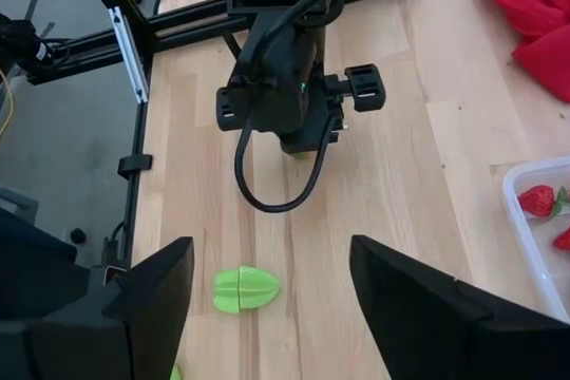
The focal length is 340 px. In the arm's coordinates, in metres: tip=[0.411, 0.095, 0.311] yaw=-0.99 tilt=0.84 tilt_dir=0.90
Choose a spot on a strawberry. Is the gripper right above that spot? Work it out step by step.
Strawberry: at (537, 198)
Spot straight below the gripper: (337, 319)
Gap right in the picture: about 0.213 m
Gap up in the picture: about 0.109 m
Picture right, in the arm's axes = (cos(yaw), sin(yaw)) = (cos(-0.99), sin(-0.99)) = (0.549, -0.836)
Picture up, in the arm's axes = (-sin(yaw), cos(yaw)) = (0.836, 0.549)
Move = gap right * picture right + gap up * picture up = 0.213 * (0.549, -0.836) + 0.109 * (0.836, 0.549) = (0.208, -0.118) m
New position = tip + move = (0.411, 0.095) + (0.208, -0.118) = (0.619, -0.023) m
Length of the move = sqrt(0.208^2 + (-0.118)^2) = 0.239 m
Lined up (within 0.02 m)? 0.239 >= 0.02, so no
